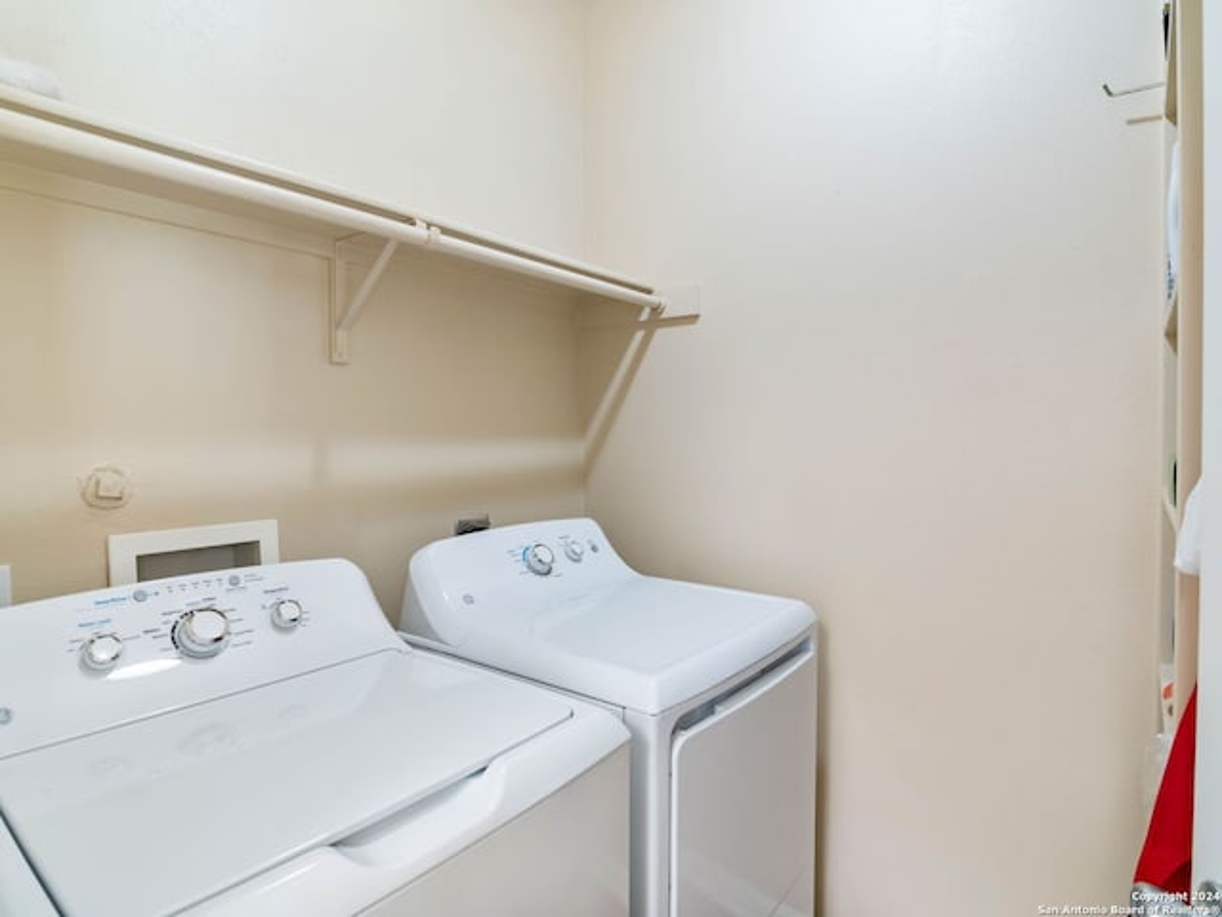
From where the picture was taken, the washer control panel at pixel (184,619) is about 128cm away.
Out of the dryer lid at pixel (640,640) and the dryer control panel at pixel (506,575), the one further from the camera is the dryer control panel.
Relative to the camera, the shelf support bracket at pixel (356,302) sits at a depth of 163cm.
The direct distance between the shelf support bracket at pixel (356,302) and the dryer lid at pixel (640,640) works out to 90cm.
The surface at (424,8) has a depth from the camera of 185cm.
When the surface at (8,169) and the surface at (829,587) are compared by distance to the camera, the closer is the surface at (8,169).
